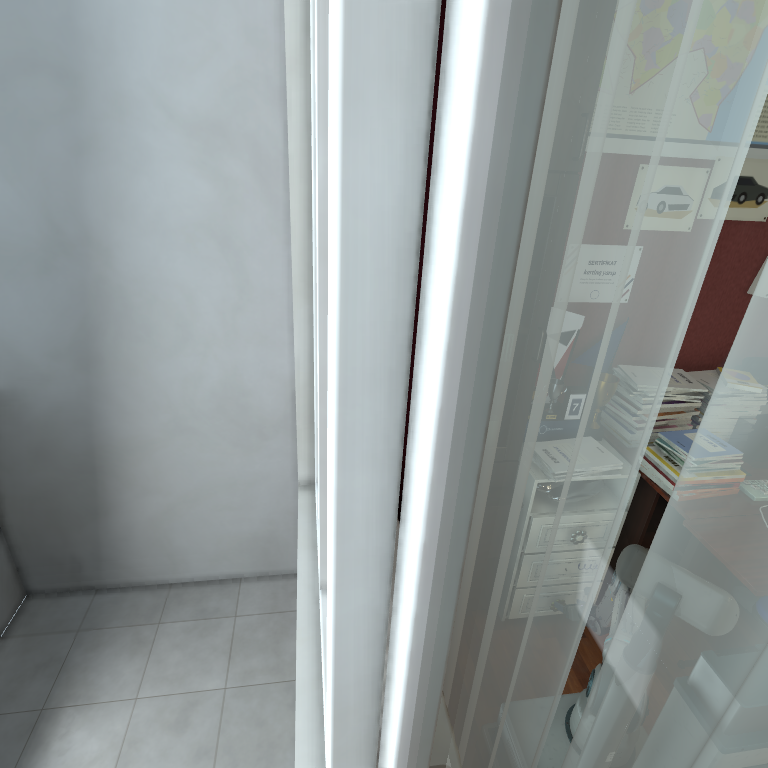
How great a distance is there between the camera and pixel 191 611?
1996mm

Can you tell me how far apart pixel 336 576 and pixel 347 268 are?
0.953ft

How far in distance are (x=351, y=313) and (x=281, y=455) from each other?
1.654 meters

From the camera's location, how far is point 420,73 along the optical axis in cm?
28.2

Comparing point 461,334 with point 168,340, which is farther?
point 168,340

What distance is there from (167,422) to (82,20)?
121.4 cm

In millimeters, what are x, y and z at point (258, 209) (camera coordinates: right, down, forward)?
(-396, -550, 1502)

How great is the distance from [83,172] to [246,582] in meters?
1.708

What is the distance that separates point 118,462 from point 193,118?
124.2 cm

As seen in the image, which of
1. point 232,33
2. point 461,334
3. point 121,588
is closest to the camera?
point 461,334

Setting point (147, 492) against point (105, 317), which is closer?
point (105, 317)

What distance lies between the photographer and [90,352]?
161.7cm

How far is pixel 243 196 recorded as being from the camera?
147.9cm

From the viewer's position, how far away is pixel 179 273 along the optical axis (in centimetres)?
154.9

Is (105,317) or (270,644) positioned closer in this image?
(105,317)

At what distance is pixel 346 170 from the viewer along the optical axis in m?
0.299

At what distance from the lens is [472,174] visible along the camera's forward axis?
254 mm

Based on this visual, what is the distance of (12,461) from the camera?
5.734 ft

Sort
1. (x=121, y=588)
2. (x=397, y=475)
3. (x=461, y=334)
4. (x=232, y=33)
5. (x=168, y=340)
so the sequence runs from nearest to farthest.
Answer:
(x=461, y=334) < (x=397, y=475) < (x=232, y=33) < (x=168, y=340) < (x=121, y=588)

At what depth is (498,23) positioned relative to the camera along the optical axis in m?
0.226

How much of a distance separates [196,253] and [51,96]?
528mm

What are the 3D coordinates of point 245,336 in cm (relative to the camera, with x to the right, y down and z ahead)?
(-48.7, -16.7, 167.5)

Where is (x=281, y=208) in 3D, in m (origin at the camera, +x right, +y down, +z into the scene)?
(-0.325, -0.557, 1.510)
